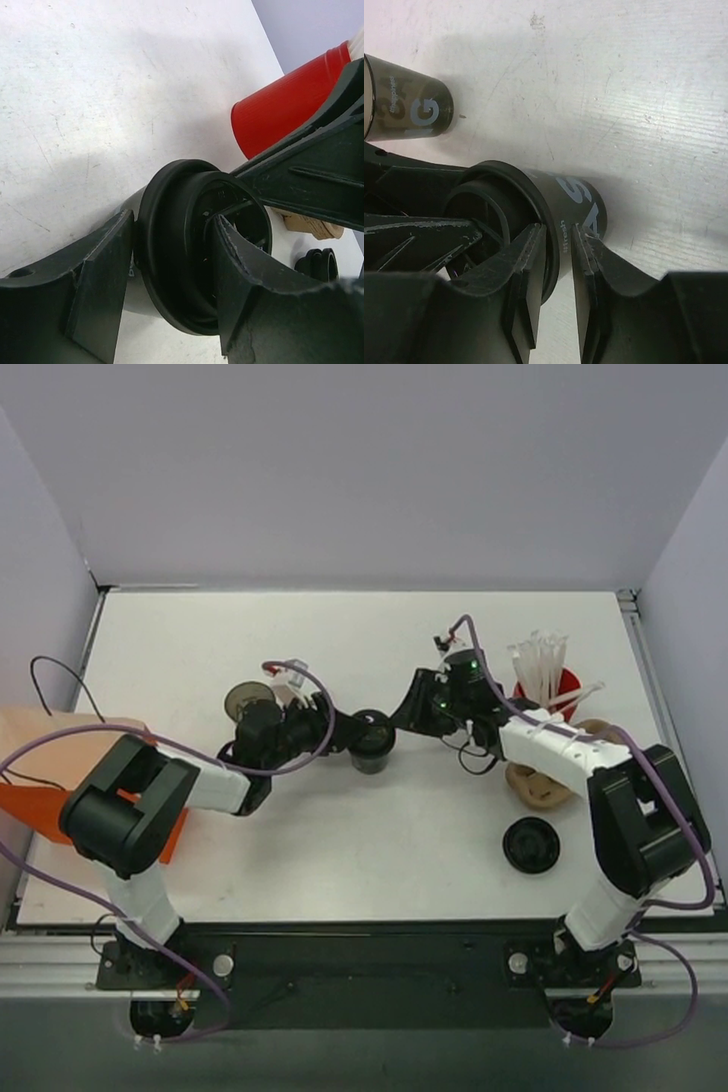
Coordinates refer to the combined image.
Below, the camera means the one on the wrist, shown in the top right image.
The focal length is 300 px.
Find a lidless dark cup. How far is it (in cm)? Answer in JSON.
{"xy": [401, 106], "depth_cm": 27.0}
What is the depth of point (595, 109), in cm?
23.3
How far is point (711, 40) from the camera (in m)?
0.185
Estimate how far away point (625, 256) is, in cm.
22.6
